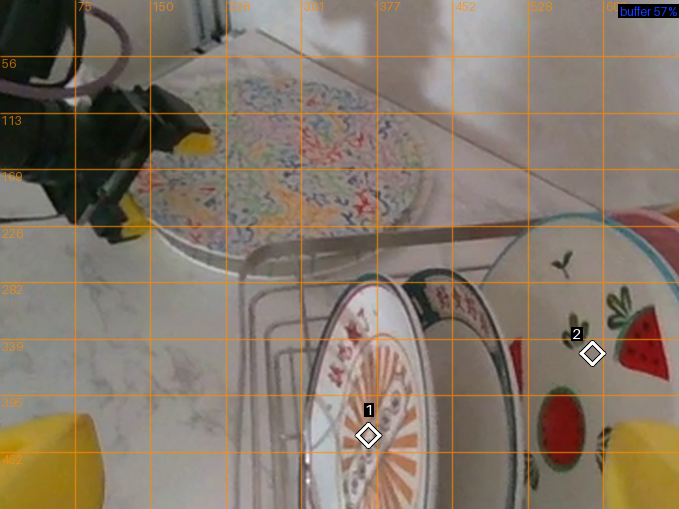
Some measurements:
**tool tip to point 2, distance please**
29.5 centimetres

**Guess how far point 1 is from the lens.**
37.4 centimetres

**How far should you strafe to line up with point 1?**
Right: 0.7 centimetres

